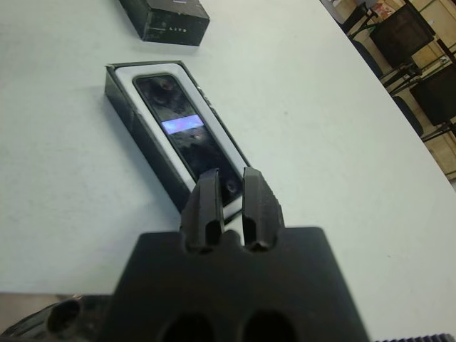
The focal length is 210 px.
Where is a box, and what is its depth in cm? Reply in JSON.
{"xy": [173, 21], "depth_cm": 15.8}
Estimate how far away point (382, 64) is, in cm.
207.1
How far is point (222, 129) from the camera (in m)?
0.134
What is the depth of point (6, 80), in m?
0.099
